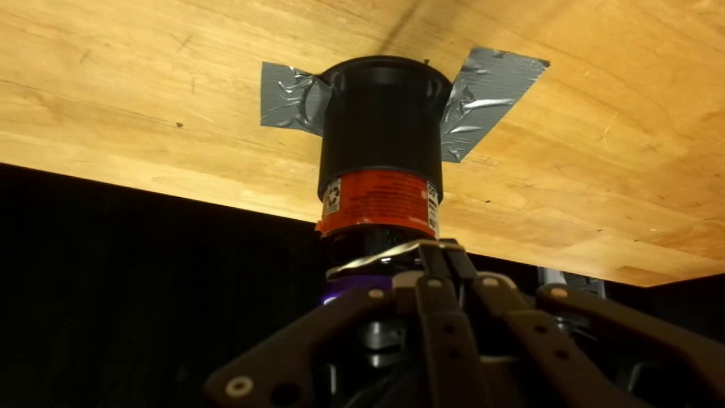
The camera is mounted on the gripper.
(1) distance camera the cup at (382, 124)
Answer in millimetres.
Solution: 242 millimetres
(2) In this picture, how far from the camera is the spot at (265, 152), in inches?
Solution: 14.1 inches
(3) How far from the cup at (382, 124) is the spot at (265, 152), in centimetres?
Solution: 15.0 centimetres
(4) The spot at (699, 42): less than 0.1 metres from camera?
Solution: No
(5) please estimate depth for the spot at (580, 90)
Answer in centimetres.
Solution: 26.8 centimetres
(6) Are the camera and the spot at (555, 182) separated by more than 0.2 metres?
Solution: Yes
